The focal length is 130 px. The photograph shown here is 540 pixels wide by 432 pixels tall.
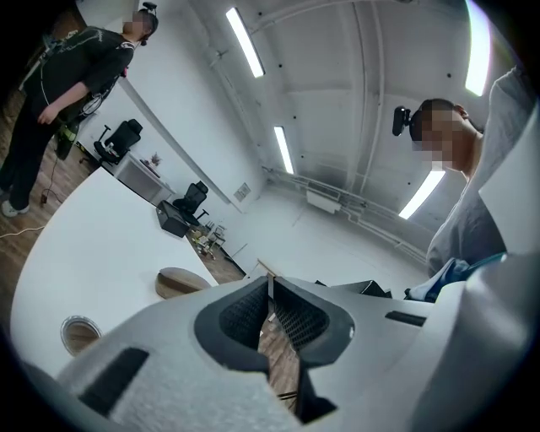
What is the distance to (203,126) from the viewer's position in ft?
7.312

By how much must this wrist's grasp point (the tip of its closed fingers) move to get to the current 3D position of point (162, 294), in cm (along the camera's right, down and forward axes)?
(-27.0, 14.3, 11.1)

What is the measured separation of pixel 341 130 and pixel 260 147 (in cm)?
205.8

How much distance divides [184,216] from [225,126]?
7.302 ft

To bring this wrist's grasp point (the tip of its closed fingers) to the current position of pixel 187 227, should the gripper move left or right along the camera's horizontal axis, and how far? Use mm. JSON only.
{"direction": "left", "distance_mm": 455}

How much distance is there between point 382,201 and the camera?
8.087 feet

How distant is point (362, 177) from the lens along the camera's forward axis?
240.3cm

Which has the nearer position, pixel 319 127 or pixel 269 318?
pixel 269 318

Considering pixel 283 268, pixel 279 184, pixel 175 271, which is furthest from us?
pixel 279 184

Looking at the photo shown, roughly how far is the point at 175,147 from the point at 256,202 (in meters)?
2.927

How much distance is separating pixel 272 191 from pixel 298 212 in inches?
50.20

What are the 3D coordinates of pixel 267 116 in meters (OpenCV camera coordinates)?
(-0.085, -2.249, 2.521)

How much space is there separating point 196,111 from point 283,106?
179.1 centimetres

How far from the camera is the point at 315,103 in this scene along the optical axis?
5.868ft

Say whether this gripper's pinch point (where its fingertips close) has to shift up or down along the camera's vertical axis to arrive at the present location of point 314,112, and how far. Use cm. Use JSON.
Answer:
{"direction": "up", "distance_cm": 196.4}

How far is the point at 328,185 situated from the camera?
2668 mm

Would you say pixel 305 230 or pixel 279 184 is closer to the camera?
pixel 305 230

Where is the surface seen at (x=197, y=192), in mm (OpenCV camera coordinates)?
(-1557, -456, 2489)

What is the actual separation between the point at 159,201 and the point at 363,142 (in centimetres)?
424.1

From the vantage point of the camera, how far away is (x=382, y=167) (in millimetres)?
1928

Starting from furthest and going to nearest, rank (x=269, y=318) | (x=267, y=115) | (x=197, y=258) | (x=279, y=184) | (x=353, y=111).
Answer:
(x=279, y=184) → (x=267, y=115) → (x=269, y=318) → (x=353, y=111) → (x=197, y=258)

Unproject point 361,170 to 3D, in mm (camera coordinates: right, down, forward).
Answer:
(1944, -927, 2312)

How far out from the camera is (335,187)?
257.2 centimetres

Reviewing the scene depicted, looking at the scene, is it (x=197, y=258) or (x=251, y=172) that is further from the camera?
(x=251, y=172)

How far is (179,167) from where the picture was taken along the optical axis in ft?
7.617

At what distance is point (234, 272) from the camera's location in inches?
118.31

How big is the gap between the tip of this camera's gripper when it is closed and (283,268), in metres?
3.299
